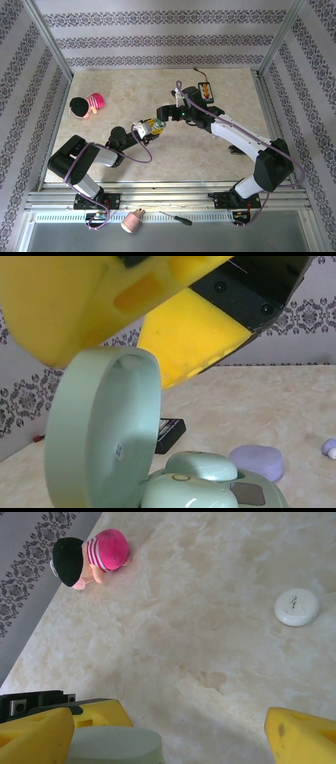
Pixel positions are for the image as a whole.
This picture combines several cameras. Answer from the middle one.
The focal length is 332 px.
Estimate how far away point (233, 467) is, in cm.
9.5
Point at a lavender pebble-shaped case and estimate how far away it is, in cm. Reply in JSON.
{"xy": [258, 461], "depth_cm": 34.9}
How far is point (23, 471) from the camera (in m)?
0.49
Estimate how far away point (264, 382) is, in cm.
59.8
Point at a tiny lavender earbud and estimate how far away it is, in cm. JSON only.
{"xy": [331, 449], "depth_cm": 36.4}
